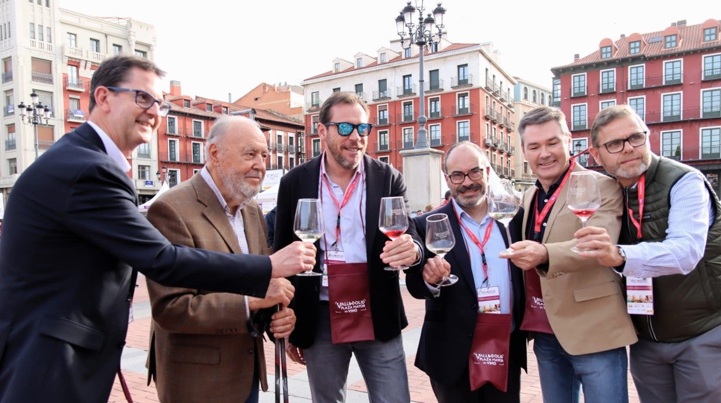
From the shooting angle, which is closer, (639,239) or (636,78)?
(639,239)

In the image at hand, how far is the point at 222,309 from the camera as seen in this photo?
218 cm

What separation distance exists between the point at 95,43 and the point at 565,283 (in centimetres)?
4746

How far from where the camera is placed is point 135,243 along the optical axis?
1749 millimetres

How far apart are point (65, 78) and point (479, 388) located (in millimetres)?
44711

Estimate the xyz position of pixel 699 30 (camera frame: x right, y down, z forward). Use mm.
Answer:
(27489, -13826, 39125)

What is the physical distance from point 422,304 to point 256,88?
55754 mm

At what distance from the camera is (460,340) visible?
2.60m

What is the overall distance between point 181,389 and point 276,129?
51209 millimetres

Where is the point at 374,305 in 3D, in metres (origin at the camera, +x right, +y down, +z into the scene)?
(0.08, 0.57, 2.65)

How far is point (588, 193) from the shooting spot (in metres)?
2.06

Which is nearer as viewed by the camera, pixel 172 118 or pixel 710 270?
pixel 710 270

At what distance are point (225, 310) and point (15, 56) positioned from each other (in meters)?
44.1

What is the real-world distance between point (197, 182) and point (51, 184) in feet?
2.75

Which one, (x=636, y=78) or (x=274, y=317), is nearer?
(x=274, y=317)

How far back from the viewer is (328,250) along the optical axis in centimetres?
268

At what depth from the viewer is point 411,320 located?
23.1 feet

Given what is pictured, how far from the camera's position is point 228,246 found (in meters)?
2.41

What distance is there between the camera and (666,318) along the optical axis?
234 cm

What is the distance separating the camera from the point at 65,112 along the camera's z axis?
38.2 m

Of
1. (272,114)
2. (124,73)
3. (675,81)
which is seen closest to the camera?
(124,73)

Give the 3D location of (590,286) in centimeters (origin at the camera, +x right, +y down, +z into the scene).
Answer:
(114, 42, 239)

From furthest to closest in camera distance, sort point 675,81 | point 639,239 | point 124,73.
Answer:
point 675,81
point 639,239
point 124,73
